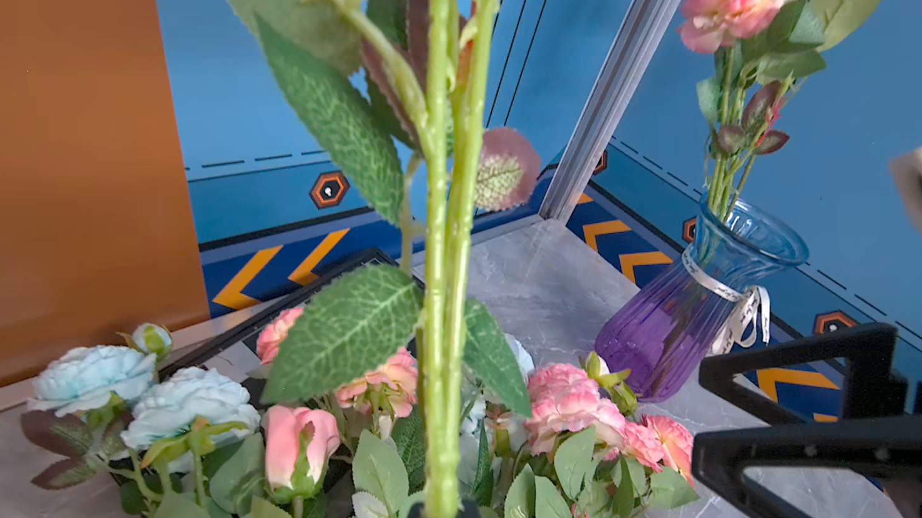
Does moving the vase to the image centre require decreasing its x-coordinate? yes
Suppose a toy car drives from the vase straight to the photo's left side. Does it have to cross the middle of the photo? yes
Which border of the frame, right or left, lies nearest the pale blue bloom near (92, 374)? left
